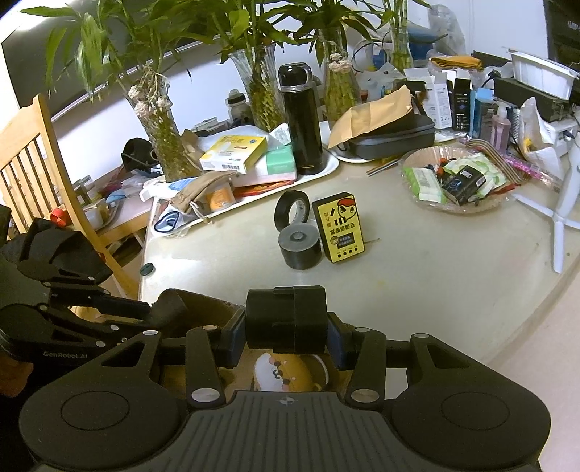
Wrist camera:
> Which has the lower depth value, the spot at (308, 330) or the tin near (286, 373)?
The spot at (308, 330) is closest.
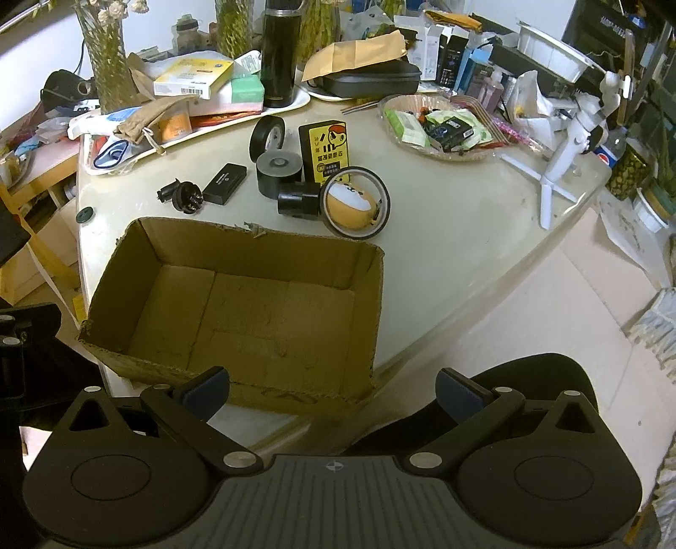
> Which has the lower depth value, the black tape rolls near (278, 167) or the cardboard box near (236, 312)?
The cardboard box is closest.
